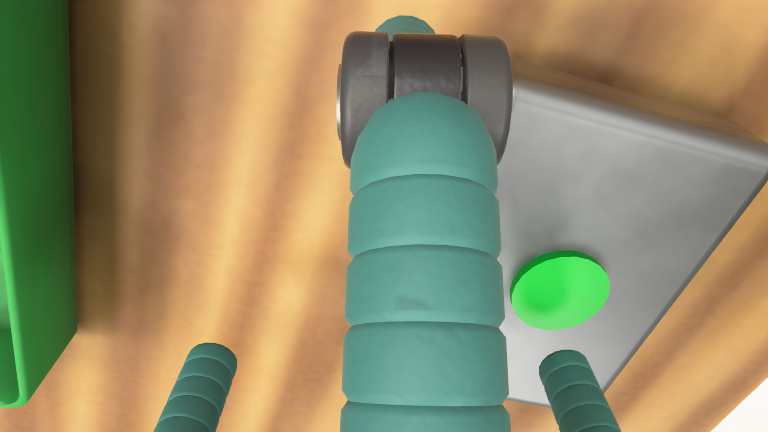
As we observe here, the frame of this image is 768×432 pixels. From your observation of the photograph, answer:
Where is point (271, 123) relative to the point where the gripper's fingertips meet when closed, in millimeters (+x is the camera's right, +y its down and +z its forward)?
(-36, -44, 19)

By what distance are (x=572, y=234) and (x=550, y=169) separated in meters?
0.022

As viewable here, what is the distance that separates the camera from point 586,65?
0.140 metres

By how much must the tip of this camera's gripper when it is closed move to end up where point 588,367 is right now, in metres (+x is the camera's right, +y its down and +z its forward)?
(0.053, 0.025, 0.008)

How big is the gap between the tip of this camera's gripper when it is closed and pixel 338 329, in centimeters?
7.3

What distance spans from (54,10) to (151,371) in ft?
0.466

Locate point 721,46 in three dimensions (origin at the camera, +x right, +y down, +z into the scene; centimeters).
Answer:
(9.1, -4.6, 13.7)

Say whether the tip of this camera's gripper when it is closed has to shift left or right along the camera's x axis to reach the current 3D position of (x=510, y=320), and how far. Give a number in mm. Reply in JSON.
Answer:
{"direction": "right", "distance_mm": 37}

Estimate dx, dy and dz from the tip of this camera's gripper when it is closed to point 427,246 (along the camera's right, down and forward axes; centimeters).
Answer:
(0.1, -1.4, -9.0)

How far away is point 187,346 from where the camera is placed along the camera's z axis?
200 mm

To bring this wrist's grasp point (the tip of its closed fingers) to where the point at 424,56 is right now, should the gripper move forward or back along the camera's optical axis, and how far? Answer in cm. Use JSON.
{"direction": "back", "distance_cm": 8.3}

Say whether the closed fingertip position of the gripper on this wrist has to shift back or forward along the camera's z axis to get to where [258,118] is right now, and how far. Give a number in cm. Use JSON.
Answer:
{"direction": "forward", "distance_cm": 1.9}

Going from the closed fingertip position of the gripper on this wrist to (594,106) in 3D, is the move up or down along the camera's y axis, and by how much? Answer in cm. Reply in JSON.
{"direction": "up", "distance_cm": 4.3}

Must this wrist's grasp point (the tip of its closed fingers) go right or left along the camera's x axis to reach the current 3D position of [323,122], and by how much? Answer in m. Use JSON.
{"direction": "left", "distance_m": 0.020}

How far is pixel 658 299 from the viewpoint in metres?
0.152

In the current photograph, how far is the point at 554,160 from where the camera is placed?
0.127 metres

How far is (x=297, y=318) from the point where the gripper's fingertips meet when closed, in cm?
7.4

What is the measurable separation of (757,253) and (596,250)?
77 millimetres

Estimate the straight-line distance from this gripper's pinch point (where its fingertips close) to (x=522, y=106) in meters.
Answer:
0.053

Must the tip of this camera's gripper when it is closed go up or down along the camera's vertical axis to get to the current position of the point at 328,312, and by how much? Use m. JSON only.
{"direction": "down", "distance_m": 0.020}
